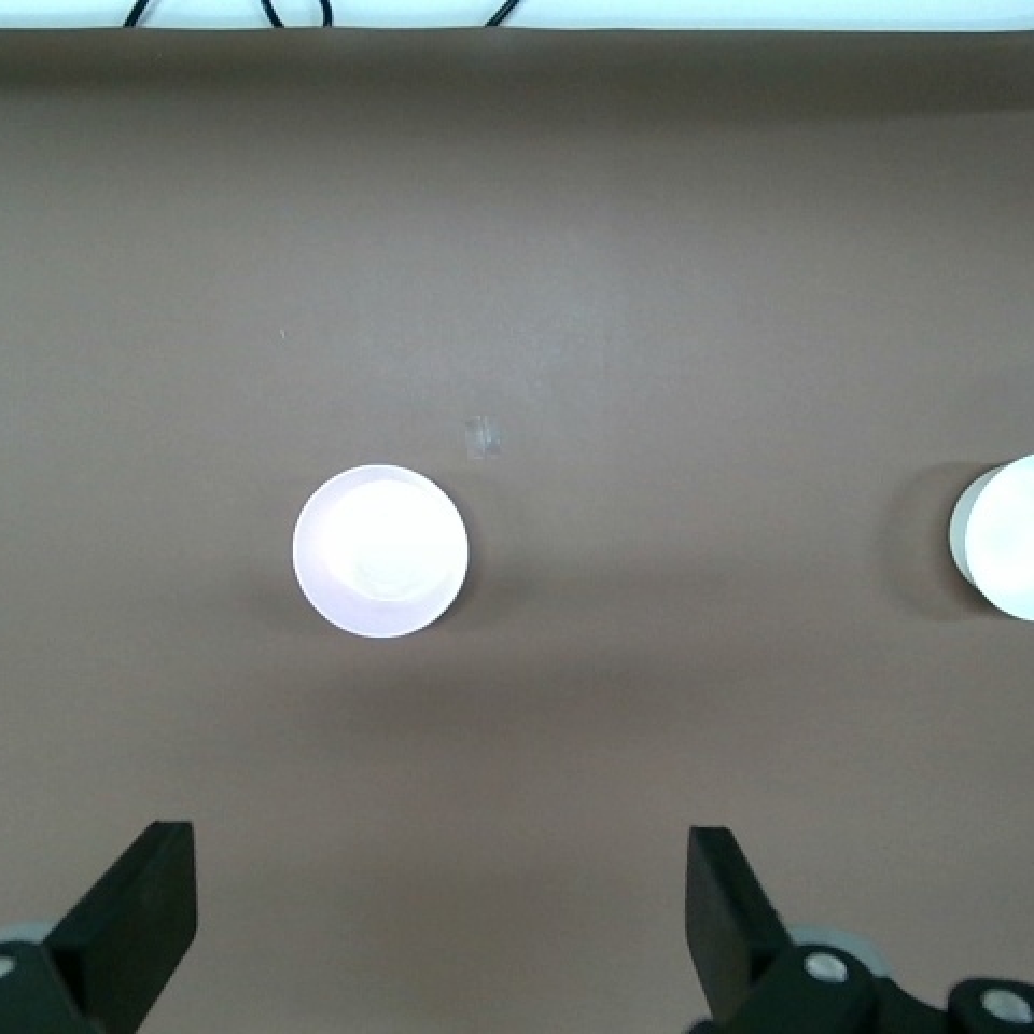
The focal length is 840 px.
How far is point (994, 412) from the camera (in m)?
0.60
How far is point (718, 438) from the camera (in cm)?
60.2
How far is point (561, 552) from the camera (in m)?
0.61
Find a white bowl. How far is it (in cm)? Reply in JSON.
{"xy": [378, 533], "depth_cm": 60.5}
